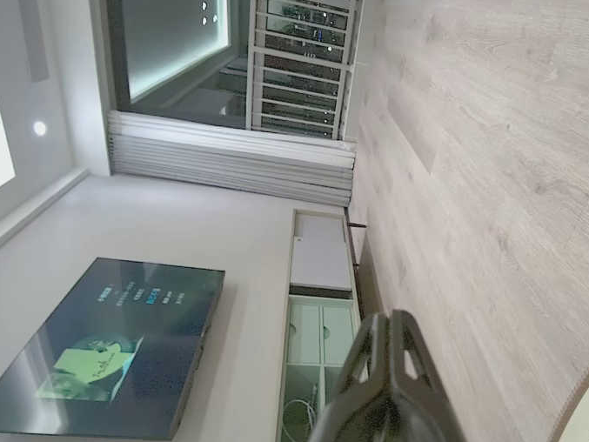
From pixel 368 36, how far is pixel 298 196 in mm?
1553

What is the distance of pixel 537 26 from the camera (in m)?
0.954

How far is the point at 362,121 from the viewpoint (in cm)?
392.0

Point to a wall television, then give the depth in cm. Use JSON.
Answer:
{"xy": [98, 348], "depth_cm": 213.1}

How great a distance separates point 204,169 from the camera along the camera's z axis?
420.4 cm

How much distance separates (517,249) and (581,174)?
0.256m

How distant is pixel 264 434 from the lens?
5.973ft

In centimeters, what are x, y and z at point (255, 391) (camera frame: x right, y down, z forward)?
(-18.1, 80.2, 205.5)

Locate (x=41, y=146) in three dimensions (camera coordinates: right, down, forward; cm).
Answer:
(-195.9, -57.1, 392.5)

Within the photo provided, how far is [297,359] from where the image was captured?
1754 mm

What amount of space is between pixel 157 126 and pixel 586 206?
13.011ft

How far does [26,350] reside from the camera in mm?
2099

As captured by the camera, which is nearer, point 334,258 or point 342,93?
point 334,258

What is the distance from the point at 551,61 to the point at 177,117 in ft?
13.908

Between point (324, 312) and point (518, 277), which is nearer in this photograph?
point (518, 277)

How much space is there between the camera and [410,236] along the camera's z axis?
188.3 cm

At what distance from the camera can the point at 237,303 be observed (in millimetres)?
2682

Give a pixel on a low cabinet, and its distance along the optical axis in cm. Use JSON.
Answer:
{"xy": [320, 290], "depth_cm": 221.2}

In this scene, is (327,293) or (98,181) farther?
(98,181)
